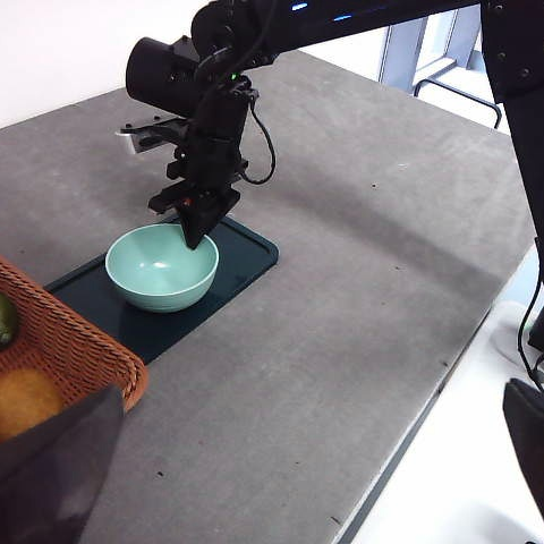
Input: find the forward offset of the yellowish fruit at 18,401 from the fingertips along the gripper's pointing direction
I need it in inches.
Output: approx. 10.2 in
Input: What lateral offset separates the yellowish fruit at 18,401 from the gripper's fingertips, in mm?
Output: left: 247 mm
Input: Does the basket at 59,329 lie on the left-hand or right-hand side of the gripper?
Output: left
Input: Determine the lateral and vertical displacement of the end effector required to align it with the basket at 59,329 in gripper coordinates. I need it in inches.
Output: left: 9.7 in, then down: 6.1 in
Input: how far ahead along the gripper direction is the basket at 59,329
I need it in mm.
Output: approx. 342 mm
